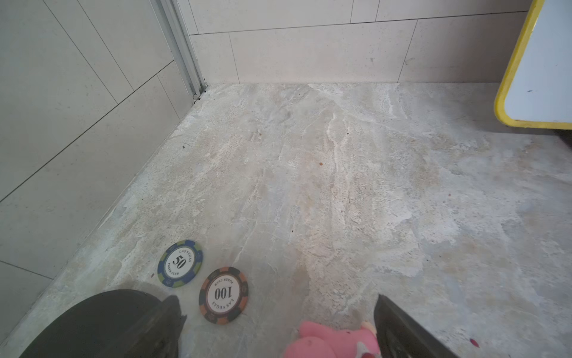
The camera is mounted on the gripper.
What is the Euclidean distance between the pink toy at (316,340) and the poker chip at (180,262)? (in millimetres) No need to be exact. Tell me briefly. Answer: Approximately 127 mm.
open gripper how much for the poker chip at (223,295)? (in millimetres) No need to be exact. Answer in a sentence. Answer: I'd put it at 40 mm.
